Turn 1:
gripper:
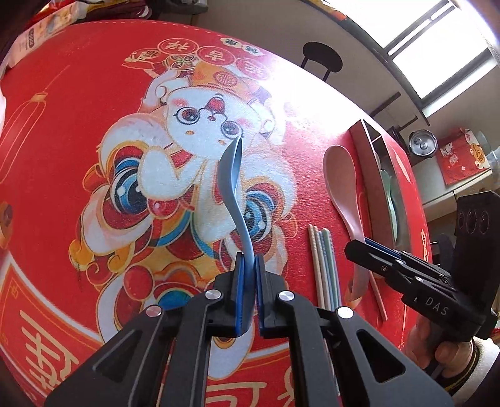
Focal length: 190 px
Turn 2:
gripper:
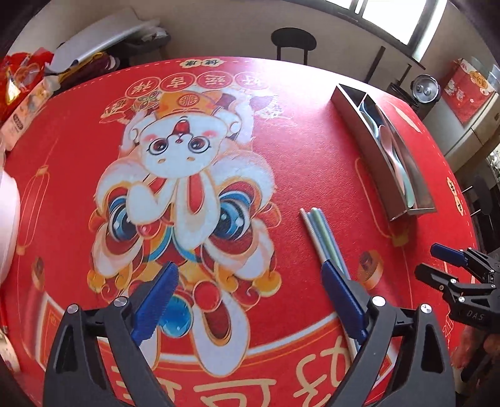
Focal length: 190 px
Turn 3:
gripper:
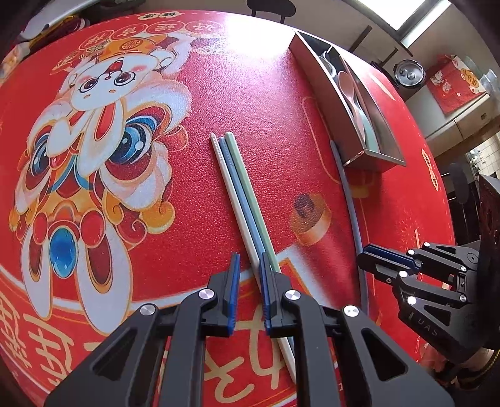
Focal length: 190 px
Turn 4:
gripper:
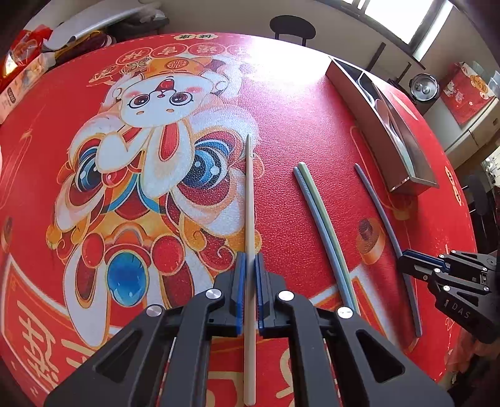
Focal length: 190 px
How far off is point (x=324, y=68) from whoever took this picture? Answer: ~12.0 inches
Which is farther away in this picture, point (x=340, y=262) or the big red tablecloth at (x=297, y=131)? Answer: The big red tablecloth at (x=297, y=131)
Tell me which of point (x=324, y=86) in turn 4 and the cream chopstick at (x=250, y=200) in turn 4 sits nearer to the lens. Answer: The cream chopstick at (x=250, y=200) in turn 4
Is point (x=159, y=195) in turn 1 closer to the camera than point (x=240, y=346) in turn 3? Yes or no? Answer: No
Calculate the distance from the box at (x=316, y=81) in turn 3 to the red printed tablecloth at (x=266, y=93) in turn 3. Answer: ~3.3 inches
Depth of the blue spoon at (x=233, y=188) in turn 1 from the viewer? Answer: ~4.9 inches
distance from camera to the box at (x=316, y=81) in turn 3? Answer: ~8.2 inches
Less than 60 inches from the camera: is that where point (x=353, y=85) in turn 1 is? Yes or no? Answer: Yes
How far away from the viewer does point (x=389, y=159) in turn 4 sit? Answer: ~7.1 inches
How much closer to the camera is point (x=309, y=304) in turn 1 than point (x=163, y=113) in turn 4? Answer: 3.9 inches
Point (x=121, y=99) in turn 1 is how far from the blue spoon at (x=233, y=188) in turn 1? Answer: ~7.0 inches
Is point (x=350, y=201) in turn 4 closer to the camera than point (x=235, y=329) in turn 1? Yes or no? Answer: No
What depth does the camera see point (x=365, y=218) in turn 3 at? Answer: ~7.0 inches
